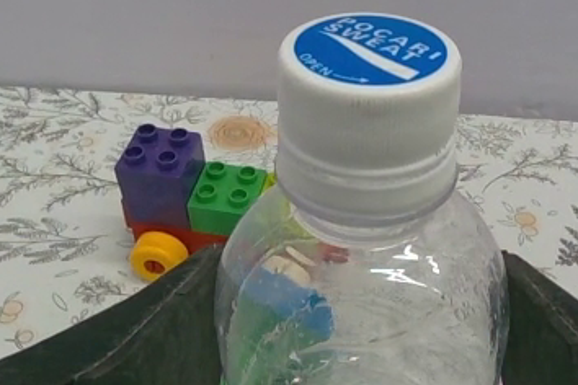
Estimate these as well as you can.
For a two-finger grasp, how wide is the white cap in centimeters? 2.7
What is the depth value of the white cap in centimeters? 9.1
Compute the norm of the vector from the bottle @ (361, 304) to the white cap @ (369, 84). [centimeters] 3.9
